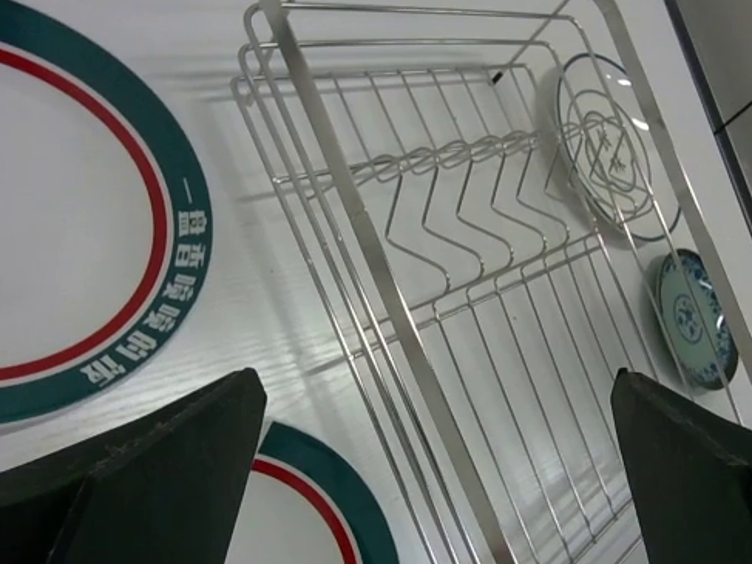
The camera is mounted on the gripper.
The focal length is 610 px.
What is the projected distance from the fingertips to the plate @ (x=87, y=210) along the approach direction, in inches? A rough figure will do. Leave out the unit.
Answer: 6
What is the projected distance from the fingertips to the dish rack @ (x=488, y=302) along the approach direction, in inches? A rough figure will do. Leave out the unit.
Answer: 9
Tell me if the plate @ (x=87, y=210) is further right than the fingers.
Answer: nope
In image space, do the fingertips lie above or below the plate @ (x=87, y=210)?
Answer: below
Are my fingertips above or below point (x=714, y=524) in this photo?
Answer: above
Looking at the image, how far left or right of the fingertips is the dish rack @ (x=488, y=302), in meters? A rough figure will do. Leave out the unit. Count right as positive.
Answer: +0.03
